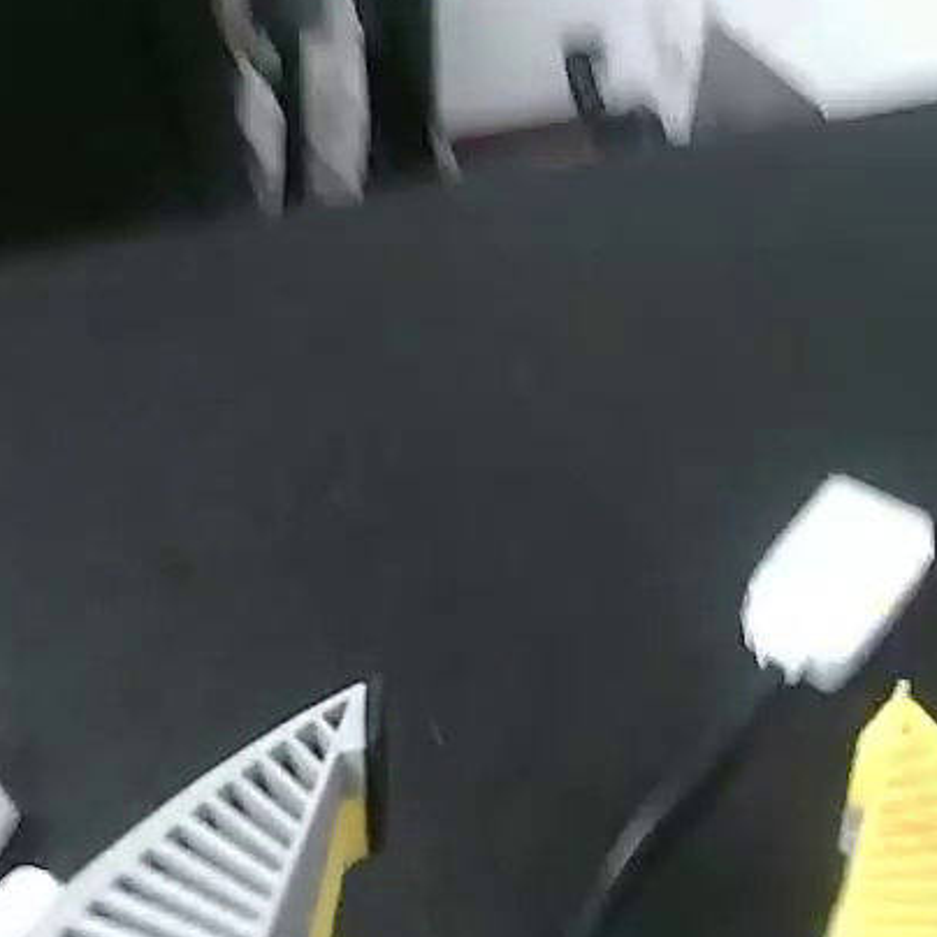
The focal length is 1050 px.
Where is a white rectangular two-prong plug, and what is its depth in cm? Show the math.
Location: (838, 578)
Endpoints: (774, 667), (892, 498)
Span in the image = √((892 − 774)² + (667 − 498)²) = 206 px
Actual span ≈ 5.1 cm
Distance = focal length × actual span / span in the image = 1050 × 5.1 / 206 = 26.0 cm
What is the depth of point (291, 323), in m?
0.35
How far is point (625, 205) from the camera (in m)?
0.38
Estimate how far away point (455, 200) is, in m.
0.38
